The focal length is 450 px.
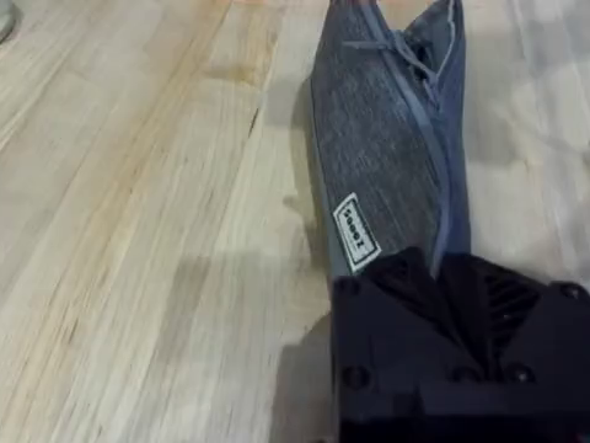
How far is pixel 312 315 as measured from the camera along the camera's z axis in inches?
9.87

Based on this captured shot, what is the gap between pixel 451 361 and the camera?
104mm

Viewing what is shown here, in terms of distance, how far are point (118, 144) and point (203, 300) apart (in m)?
0.121

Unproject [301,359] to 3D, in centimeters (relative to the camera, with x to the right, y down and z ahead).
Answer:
(0.4, 7.3, 23.7)

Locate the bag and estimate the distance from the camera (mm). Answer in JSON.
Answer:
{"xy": [382, 147], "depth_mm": 226}

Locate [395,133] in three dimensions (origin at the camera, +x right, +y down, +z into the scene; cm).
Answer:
(5.0, -4.4, 22.1)

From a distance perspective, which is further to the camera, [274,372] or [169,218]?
[169,218]

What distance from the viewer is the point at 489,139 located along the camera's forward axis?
347 mm

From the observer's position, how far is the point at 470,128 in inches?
13.80

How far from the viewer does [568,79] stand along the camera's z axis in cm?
40.7

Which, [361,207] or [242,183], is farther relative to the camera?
[242,183]

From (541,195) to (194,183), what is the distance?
0.819 feet

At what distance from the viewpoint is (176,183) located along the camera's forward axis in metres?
0.284

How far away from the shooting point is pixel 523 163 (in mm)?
339

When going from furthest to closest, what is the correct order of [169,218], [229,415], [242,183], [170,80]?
[170,80] > [242,183] > [169,218] > [229,415]

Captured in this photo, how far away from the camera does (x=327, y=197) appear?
0.871 ft

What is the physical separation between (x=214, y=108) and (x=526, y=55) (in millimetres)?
303

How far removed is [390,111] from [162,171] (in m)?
0.148
